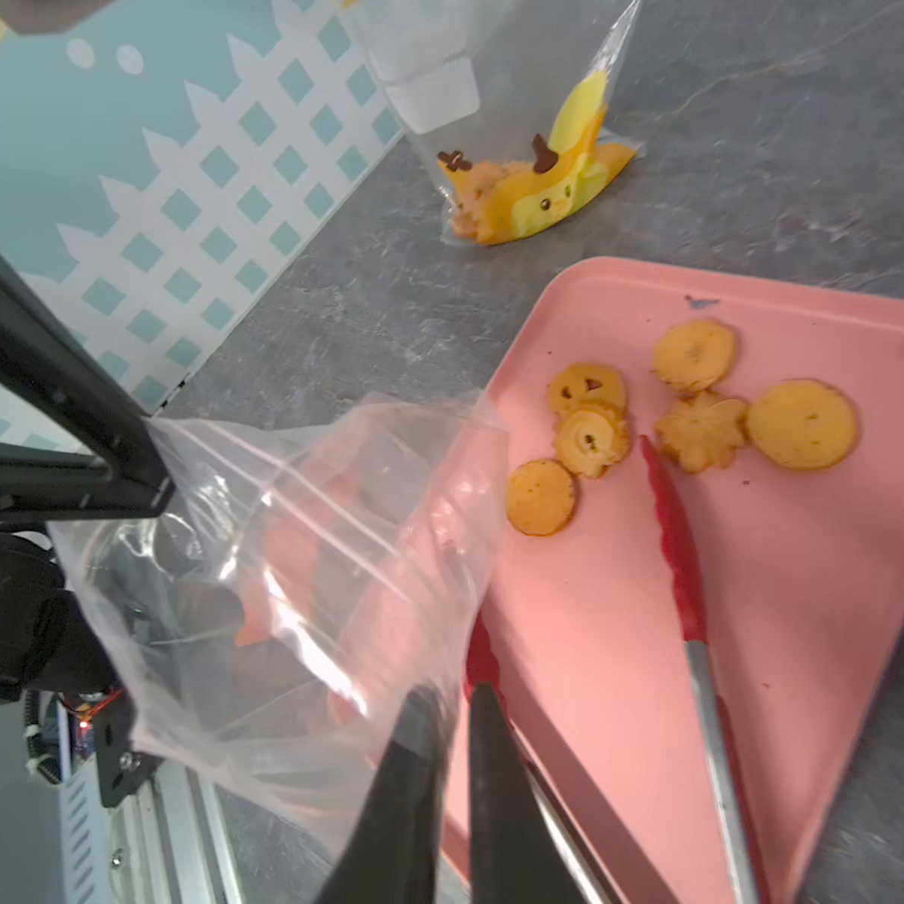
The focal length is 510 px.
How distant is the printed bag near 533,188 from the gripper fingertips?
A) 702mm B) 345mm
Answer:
B
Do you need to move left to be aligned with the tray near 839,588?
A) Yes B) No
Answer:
B
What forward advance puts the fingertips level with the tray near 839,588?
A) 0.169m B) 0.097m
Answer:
B
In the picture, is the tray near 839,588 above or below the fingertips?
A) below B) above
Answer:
B
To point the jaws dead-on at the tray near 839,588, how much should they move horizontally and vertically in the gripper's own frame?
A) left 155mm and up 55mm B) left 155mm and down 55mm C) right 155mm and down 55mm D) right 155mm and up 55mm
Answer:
C
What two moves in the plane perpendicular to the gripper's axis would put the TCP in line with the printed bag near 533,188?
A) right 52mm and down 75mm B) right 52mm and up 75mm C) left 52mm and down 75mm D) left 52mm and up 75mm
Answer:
B
